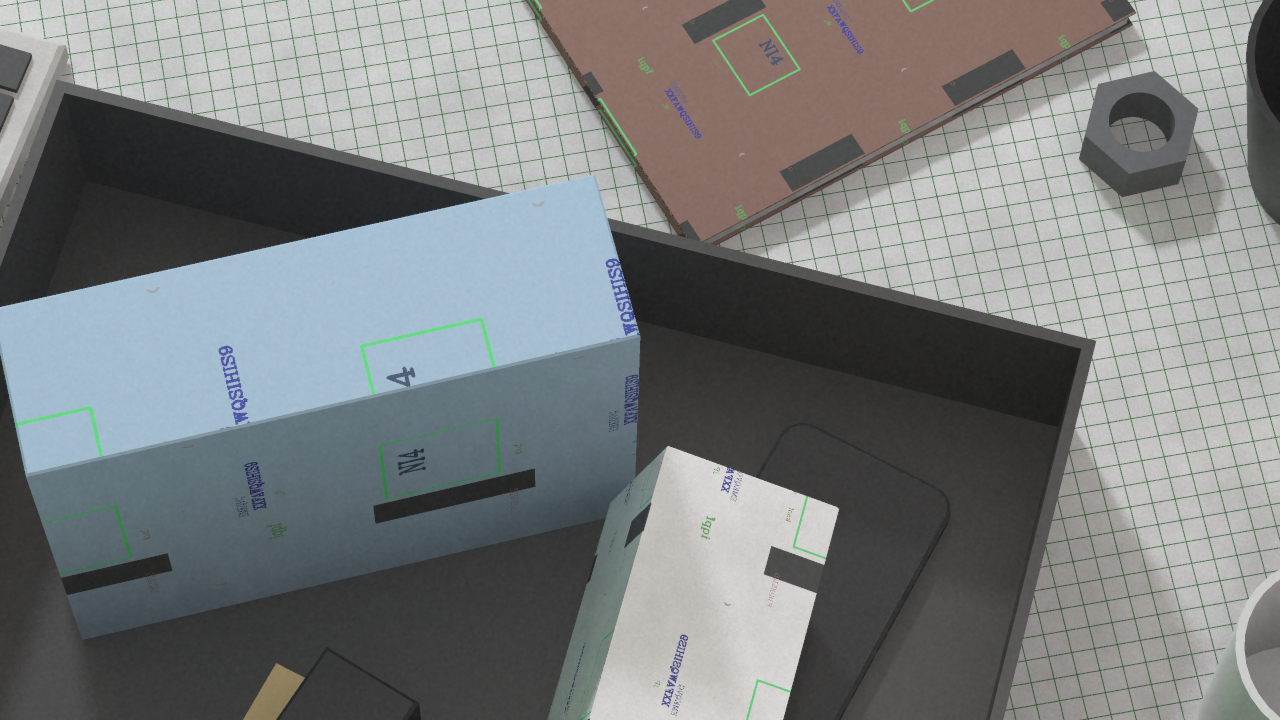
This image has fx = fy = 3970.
Which one is closer up, the nut seen at [1151, 107] or the box seen at [327, 405]?
the box
For this image, determine the depth of point [1020, 405]. No need to be exact.
144 centimeters
Give me the range from the camera to point [288, 583]. No need to be exact.
141 centimeters
Guess how far point [1253, 675] is from the lens. No need to be exact.
141 centimeters
How far away does point [45, 84] sit from the point where this was shot? No need to be exact.
149 centimeters
